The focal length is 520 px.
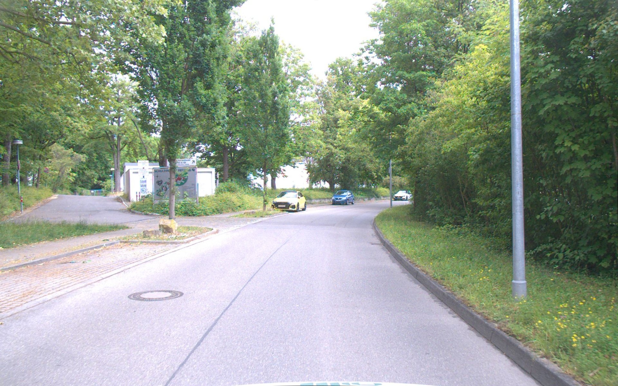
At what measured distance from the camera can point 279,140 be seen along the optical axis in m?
31.8

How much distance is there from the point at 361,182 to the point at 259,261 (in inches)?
2536

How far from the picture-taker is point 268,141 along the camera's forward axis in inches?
1231

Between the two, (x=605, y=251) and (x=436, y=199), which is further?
(x=436, y=199)

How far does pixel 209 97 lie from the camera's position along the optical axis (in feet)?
54.7

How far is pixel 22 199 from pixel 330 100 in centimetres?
3556

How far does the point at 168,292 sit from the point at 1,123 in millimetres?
33799

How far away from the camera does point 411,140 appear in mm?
18563

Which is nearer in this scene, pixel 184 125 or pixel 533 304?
pixel 533 304

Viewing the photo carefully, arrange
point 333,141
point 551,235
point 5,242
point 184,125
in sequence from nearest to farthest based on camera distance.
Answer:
1. point 551,235
2. point 5,242
3. point 184,125
4. point 333,141

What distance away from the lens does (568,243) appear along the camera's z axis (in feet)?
30.8

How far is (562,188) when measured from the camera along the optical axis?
963cm

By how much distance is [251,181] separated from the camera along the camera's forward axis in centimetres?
5270

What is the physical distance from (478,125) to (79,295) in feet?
28.4

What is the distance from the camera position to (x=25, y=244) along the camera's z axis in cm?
1361

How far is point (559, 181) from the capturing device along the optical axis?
8848 mm

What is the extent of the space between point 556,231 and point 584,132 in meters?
2.61

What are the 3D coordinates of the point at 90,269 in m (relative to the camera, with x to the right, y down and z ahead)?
(-4.26, 1.45, 9.92)

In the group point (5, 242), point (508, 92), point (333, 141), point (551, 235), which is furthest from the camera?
point (333, 141)

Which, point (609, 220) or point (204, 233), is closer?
point (609, 220)

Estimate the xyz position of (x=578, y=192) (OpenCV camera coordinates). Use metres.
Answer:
(4.67, 0.05, 9.19)

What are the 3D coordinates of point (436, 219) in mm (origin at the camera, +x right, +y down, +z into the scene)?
(5193, 1216, 22056)

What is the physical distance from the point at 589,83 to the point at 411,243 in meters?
5.79
